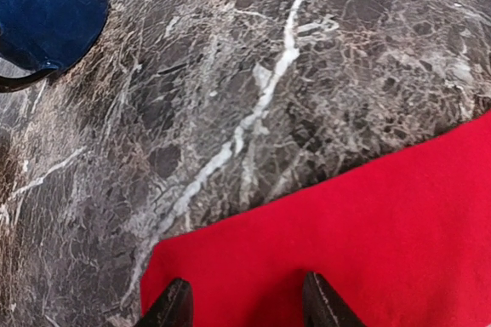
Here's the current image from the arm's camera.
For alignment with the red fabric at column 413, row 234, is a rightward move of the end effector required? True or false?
True

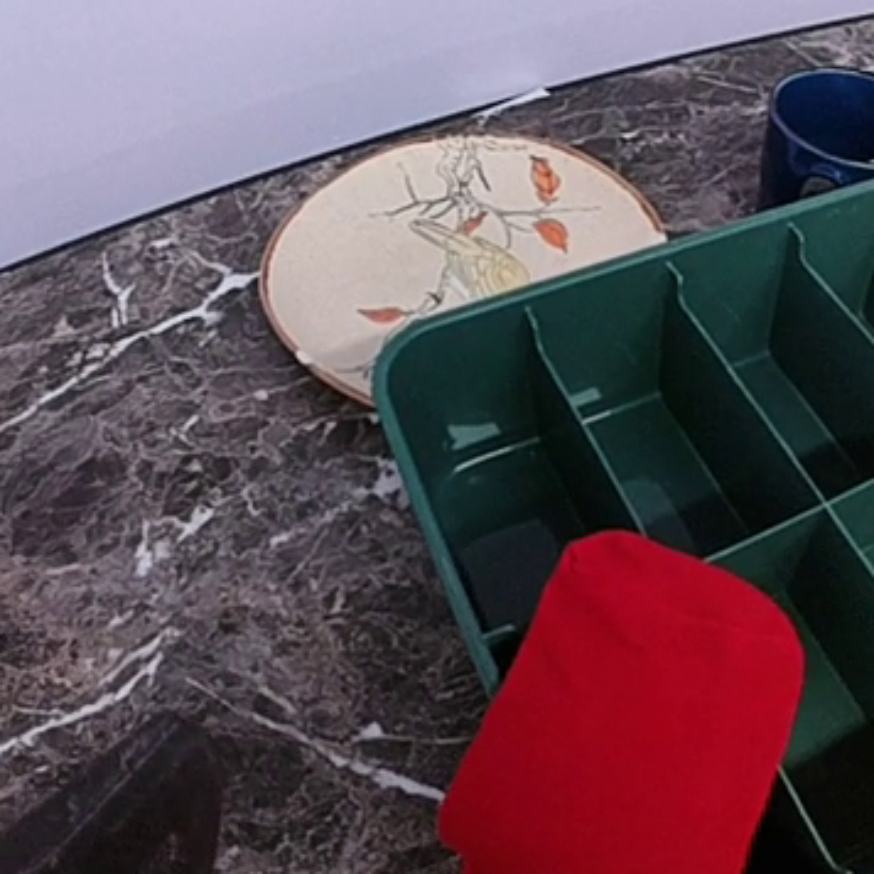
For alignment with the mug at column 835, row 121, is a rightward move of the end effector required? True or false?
True

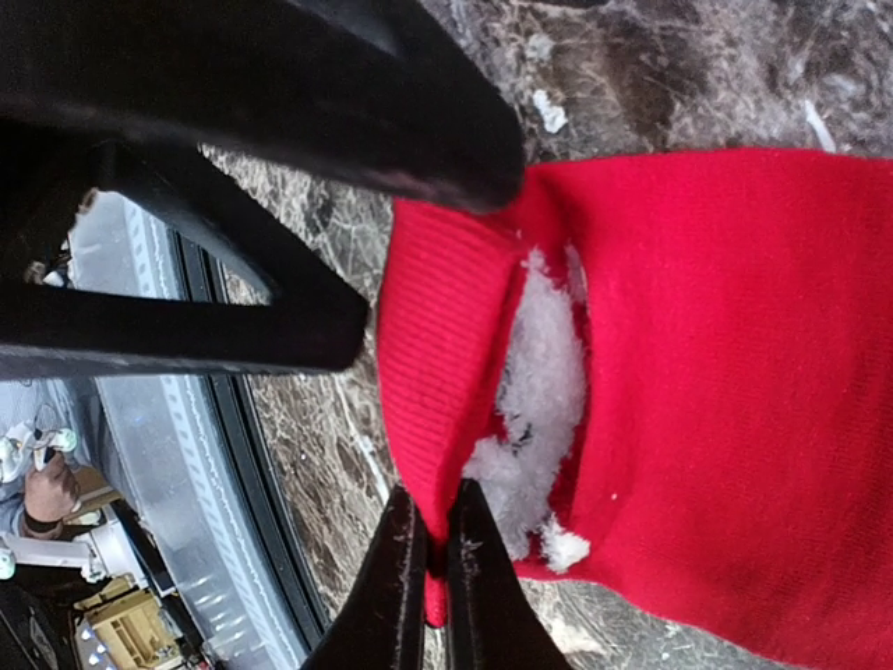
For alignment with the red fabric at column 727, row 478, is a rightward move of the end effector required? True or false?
True

